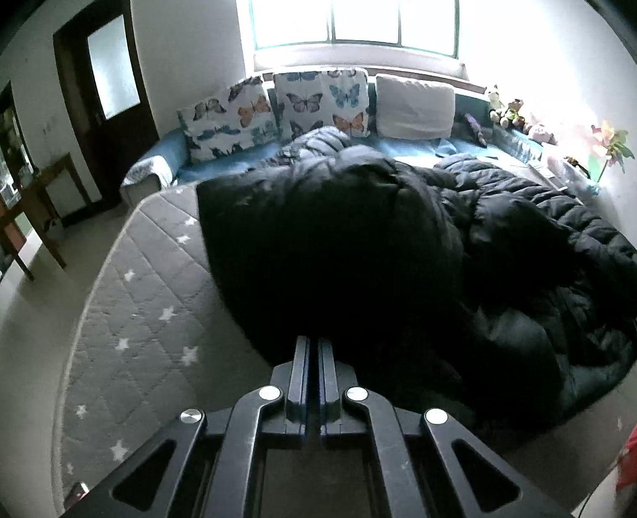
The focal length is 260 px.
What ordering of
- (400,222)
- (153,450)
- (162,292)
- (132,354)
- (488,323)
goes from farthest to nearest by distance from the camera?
(162,292), (132,354), (488,323), (400,222), (153,450)

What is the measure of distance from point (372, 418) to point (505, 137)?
2.050 meters

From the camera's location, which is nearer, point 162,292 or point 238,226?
point 238,226

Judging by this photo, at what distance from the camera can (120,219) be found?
1784 mm

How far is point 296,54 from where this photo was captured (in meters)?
1.685

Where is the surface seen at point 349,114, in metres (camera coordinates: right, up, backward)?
(0.181, 0.871, -1.372)

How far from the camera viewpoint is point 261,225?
0.137 metres

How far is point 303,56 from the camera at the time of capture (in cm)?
169.9

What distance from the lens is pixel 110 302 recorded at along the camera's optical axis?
302mm

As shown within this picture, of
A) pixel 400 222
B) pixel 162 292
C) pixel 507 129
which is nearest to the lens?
pixel 400 222

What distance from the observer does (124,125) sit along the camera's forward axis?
1458 millimetres

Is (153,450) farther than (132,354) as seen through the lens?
No

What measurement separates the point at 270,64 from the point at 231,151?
42.09 inches

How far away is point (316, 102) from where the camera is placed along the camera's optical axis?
1.335 m

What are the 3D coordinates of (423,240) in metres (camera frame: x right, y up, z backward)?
(0.052, 0.010, -0.121)

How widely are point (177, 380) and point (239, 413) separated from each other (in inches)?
8.80

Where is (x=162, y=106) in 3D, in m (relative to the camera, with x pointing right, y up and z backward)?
(-1.125, 1.125, -1.386)

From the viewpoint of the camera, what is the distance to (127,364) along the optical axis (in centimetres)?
23.5

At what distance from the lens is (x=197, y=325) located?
27.0cm

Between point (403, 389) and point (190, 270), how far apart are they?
0.304 metres

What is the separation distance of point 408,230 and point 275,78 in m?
1.623

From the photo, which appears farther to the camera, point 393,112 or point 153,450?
point 393,112
